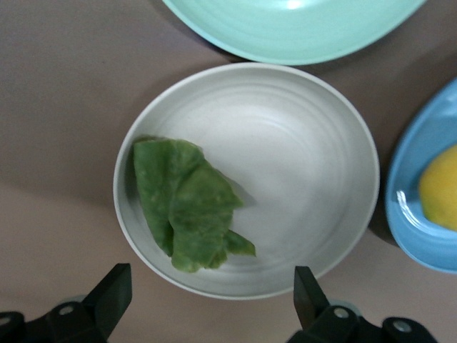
How far is it from the fingertips to the lettuce at (187,206)? Tell me briefly.
My estimate: 5.6 centimetres.
How far past the fingertips, in the pointing direction, is the beige plate at (307,179)? Tell me briefly.
Still 6.4 centimetres.
To line the hand up with the beige plate at (307,179), how far left or right, and how far up or down? Tell me briefly.
That's 7.2 centimetres right and 5.3 centimetres up.
